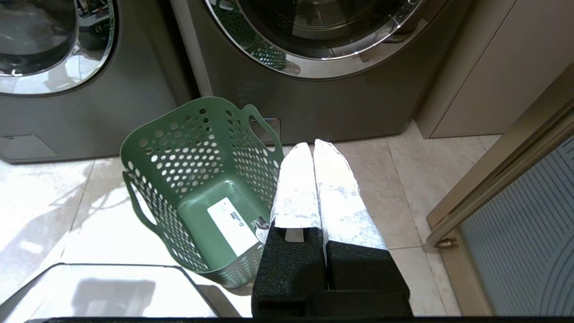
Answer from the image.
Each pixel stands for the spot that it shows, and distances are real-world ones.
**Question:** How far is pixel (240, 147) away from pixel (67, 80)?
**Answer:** about 0.441 metres

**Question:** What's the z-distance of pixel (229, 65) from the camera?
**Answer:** about 0.696 metres

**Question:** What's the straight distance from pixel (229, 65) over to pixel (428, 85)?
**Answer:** about 0.550 metres

